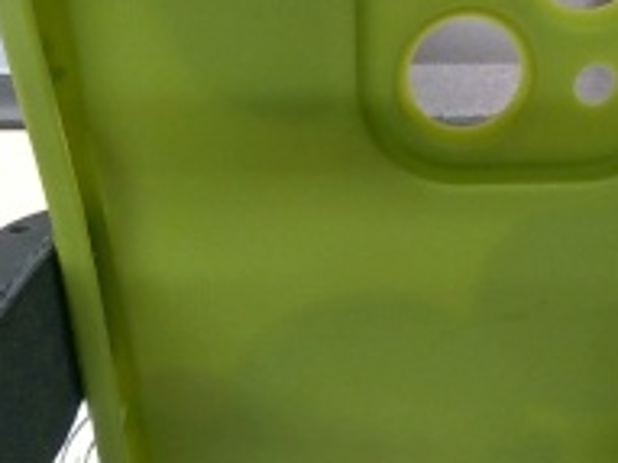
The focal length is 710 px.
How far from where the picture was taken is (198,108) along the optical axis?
0.073 metres

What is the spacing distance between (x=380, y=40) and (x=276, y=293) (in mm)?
31

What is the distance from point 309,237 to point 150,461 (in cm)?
3.6

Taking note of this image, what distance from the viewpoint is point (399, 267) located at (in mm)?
80

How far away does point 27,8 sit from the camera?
6.5cm

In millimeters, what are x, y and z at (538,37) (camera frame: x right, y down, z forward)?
(23, -19, 69)

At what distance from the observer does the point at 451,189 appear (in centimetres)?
7.6

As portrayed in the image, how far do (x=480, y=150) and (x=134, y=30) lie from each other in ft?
0.125

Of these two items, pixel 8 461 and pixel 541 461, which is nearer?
pixel 8 461

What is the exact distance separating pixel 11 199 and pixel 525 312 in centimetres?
25.8

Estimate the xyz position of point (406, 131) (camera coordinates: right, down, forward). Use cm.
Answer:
(1.0, -1.1, 7.4)

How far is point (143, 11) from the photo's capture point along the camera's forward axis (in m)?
0.069

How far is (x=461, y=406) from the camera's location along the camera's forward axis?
0.281ft

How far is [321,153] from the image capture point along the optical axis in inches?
2.94

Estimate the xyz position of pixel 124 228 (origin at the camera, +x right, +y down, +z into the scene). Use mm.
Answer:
(-20, 0, 78)

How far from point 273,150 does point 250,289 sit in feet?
0.056

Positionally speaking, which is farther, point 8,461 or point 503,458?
point 503,458

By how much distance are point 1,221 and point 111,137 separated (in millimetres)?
230

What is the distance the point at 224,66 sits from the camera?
0.233 feet

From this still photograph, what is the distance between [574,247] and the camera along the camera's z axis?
0.255ft
